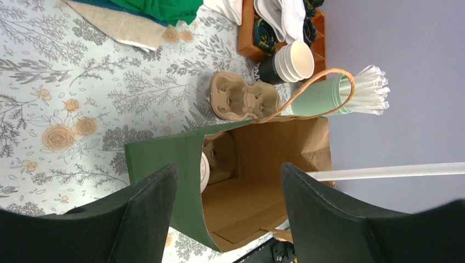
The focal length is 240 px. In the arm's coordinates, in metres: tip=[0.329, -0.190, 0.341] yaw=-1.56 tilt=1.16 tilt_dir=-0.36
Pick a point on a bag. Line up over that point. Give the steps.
Bag: at (225, 217)
Going straight down, the gripper lands at: (110, 167)
Error right in the picture ~ 0.094 m
Error up in the picture ~ -0.063 m
Picture right, in the arm's axes = (cos(yaw), sin(yaw)) = (cos(-1.56), sin(-1.56)) = (0.011, -1.000)
Picture up, in the arm's axes = (-sin(yaw), cos(yaw)) = (1.000, 0.011)
Move = error right * picture right + error up * picture up = 0.094 * (0.011, -1.000) + (-0.063) * (1.000, 0.011) = (-0.062, -0.095) m
Goal = tip + move = (0.329, -0.190) + (-0.062, -0.095) = (0.267, -0.285) m
Length of the move = sqrt((-0.062)**2 + (-0.095)**2) = 0.113 m
Lined up before the move (within 0.02 m)? 0.113 >= 0.02, so no
